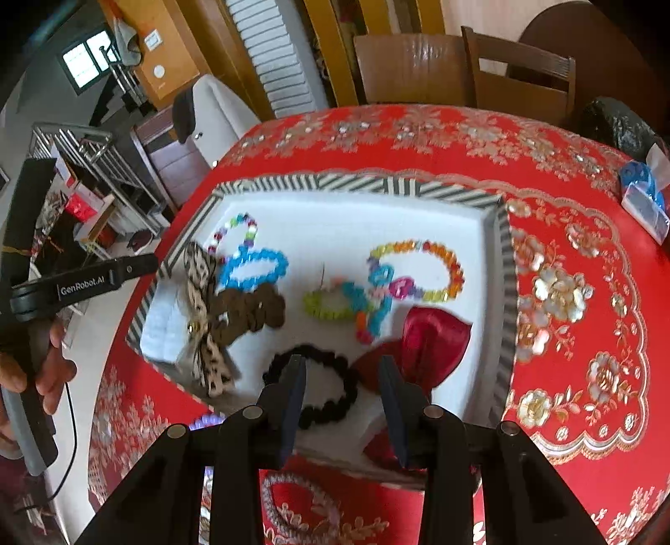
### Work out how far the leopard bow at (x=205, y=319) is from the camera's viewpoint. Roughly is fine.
Roughly 21 centimetres.

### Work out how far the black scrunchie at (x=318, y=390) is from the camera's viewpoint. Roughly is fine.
Roughly 18 centimetres.

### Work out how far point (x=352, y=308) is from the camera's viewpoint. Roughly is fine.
Roughly 20 centimetres.

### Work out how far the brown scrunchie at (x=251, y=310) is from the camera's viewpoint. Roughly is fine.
Roughly 20 centimetres.

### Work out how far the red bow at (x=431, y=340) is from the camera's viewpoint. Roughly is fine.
Roughly 14 centimetres.

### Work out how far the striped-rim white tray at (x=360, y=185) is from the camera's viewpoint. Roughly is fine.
Roughly 23 centimetres.

